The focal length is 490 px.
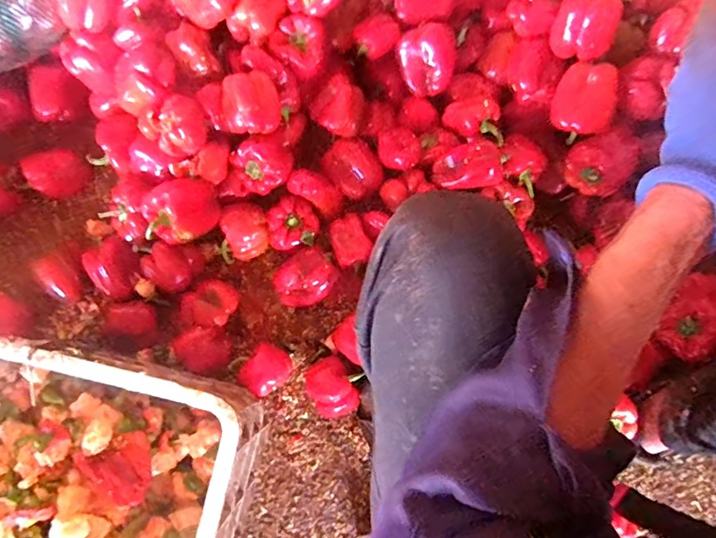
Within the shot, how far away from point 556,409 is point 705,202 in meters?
0.141

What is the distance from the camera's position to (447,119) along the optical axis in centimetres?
77.1

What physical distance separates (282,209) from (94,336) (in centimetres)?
35.7

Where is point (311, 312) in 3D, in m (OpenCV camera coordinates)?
(-0.077, 0.072, 0.789)

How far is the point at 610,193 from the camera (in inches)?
28.44

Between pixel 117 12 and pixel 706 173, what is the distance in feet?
2.487

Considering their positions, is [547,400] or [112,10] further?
[112,10]

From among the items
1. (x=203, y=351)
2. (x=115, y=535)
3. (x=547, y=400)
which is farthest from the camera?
(x=203, y=351)

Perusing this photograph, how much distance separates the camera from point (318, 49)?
719 mm

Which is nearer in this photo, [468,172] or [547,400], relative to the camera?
[547,400]

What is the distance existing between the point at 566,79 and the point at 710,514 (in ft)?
2.198

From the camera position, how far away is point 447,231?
0.324m

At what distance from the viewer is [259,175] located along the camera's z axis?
28.22 inches

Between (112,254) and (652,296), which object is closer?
(652,296)

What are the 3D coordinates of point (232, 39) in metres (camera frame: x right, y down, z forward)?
(-0.190, -0.345, 0.741)

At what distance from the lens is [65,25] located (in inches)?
27.33

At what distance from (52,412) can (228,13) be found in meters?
0.585

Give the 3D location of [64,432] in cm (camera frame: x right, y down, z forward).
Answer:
(-35.6, 19.8, 58.0)

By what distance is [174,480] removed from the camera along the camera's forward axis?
0.639 m

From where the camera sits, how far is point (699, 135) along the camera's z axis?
29.9 cm

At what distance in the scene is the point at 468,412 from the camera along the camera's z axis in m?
0.284

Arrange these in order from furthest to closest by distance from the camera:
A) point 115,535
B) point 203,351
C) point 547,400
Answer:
1. point 203,351
2. point 115,535
3. point 547,400

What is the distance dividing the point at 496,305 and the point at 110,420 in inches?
20.69
